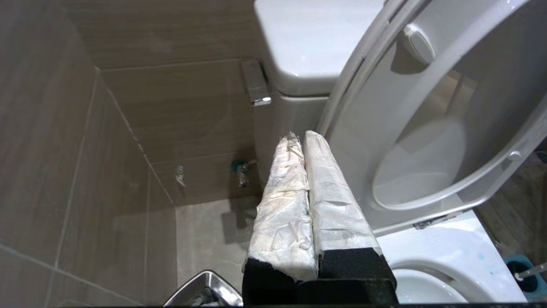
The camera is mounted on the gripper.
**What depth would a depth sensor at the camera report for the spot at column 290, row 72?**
approximately 26.9 cm

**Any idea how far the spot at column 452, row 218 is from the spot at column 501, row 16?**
approximately 38.0 cm

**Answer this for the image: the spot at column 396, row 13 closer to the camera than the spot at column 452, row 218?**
yes

